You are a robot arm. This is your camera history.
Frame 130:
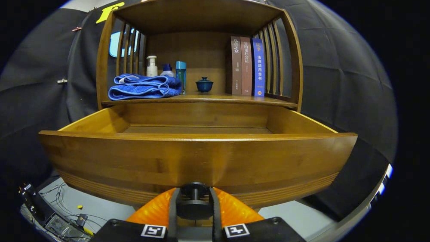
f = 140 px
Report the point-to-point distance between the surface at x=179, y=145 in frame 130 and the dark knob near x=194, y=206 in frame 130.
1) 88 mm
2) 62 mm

2

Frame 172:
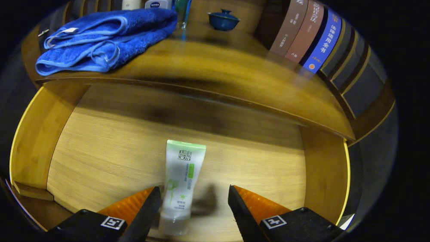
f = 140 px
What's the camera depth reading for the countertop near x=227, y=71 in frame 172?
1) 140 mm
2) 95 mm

1

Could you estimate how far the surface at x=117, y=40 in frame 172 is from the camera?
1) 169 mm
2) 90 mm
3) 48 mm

2

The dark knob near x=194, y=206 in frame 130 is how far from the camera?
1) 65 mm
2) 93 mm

2

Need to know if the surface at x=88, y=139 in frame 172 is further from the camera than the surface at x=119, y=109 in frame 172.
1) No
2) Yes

1

